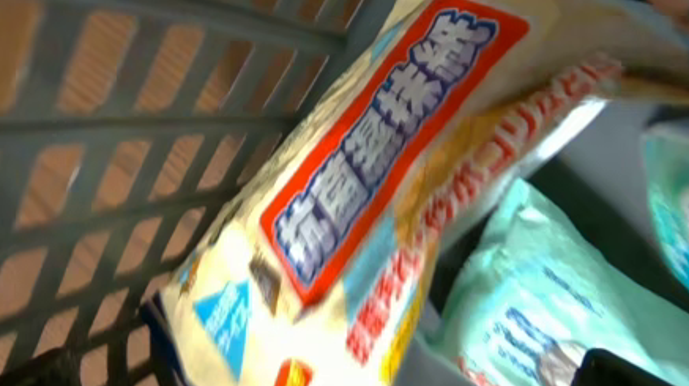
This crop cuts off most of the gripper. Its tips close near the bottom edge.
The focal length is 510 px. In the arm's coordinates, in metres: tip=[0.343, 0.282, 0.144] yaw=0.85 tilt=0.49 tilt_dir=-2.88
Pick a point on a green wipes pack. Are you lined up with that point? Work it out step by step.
Green wipes pack: pixel (544, 303)
Where the gripper would land: (376, 311)
Gap right in the image: about 0.039 m
Gap up in the image: about -0.012 m
Image right, in the arm's axes = (cos(yaw), sin(yaw)) = (cos(0.85), sin(0.85)) = (0.660, 0.751)
Image up, in the arm's axes = (-sin(yaw), cos(yaw)) = (-0.751, 0.660)
Move = gap right * image right + gap up * image up = 0.039 * (0.660, 0.751) + (-0.012) * (-0.751, 0.660) = (0.035, 0.021) m
Target = tip + move = (0.343, 0.282) + (0.035, 0.021) = (0.378, 0.303) m
Distance to move = sqrt(0.035^2 + 0.021^2) = 0.041 m
Lined up (within 0.02 m)? 0.041 >= 0.02, so no
